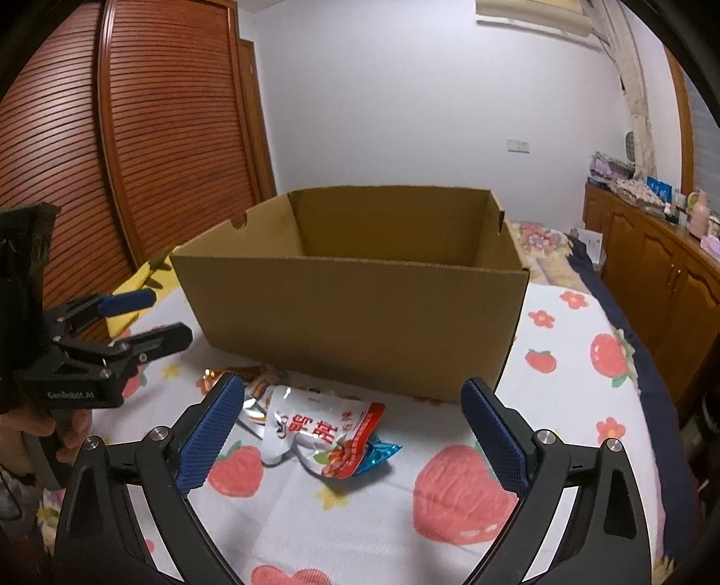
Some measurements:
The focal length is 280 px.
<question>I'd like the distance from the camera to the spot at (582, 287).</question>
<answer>0.722 meters or so.</answer>
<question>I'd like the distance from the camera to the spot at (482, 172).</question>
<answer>1.676 meters or so.</answer>
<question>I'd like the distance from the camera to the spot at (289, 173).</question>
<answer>2.127 meters or so.</answer>
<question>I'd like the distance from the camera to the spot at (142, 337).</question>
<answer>0.133 meters or so.</answer>
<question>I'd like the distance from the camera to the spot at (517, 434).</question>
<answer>0.066 meters or so.</answer>
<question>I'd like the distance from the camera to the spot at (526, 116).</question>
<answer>1.322 meters or so.</answer>
